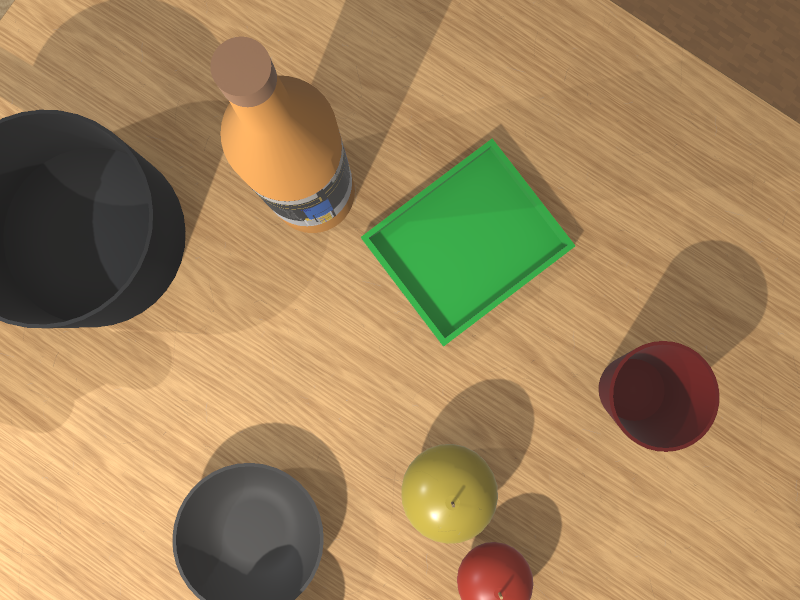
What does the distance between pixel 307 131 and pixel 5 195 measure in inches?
13.96

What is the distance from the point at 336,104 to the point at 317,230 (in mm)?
119

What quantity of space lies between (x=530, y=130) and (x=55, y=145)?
0.420m

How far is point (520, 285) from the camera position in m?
0.643

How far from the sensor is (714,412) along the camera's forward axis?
572 millimetres

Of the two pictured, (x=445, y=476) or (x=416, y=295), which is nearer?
(x=445, y=476)

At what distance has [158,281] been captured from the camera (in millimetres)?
620

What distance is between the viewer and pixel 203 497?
627 millimetres

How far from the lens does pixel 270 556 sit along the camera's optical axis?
25.14 inches

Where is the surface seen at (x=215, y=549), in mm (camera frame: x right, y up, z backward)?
(-161, -217, -637)

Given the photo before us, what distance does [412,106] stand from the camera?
0.665 metres

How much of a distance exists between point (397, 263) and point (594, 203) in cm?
18.6

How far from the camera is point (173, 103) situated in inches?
26.18

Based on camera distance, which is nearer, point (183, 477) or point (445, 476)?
point (445, 476)

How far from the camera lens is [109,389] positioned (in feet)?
2.134

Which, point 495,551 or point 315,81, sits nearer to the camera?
point 495,551

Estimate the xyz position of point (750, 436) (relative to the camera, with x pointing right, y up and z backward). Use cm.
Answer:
(31.1, -12.1, -64.9)
